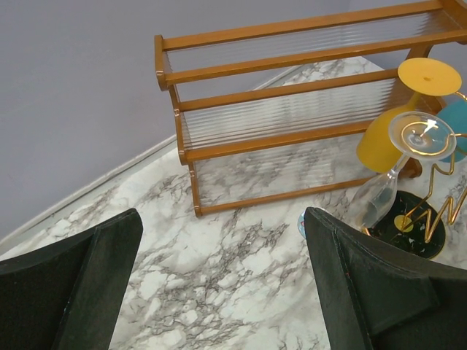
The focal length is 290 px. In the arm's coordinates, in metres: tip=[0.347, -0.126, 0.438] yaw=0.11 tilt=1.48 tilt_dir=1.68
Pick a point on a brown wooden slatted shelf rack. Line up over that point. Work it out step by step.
Brown wooden slatted shelf rack: at (258, 131)
Spot straight below the gripper: (243, 326)
Gap right in the picture ≈ 0.041 m
Gap up in the picture ≈ 0.312 m
Picture right, in the arm's axes = (cos(yaw), sin(yaw)) = (cos(0.11), sin(0.11)) = (0.994, 0.110)
Picture up, in the arm's axes = (-sin(yaw), cos(yaw)) = (-0.110, 0.994)
Move = gap right · picture right + gap up · picture up = 0.041 · (0.994, 0.110) + 0.312 · (-0.110, 0.994) = (0.006, 0.315) m
New position = tip + move = (0.347, -0.126) + (0.006, 0.315) = (0.353, 0.189) m
Distance to move = √(0.006² + 0.315²) = 0.315 m
Lined up already (within 0.02 m)? 0.315 ≥ 0.02, so no
